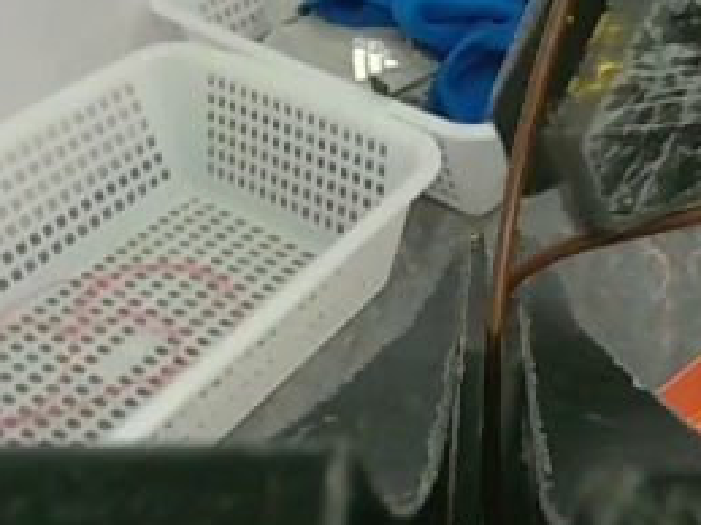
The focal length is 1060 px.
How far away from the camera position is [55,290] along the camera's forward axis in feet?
2.40

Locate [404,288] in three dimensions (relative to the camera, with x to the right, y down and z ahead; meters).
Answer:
(0.037, 0.016, 0.704)

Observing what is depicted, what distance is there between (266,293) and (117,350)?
0.10 m

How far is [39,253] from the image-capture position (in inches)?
28.96

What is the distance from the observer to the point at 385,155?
26.42 inches

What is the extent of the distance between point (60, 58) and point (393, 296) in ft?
1.00

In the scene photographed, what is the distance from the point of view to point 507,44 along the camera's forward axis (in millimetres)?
728

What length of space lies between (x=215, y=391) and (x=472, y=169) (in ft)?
0.76

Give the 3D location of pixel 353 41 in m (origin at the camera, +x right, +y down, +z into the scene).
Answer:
(0.002, -0.164, 0.786)

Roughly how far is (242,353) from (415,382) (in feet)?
1.48

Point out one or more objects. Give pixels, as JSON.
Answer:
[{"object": "red wire", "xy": [60, 342]}]

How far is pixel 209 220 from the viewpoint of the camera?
2.530 feet

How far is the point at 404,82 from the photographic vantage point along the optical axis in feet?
2.44

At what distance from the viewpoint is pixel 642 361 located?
24.95 inches

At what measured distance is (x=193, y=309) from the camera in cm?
70.4
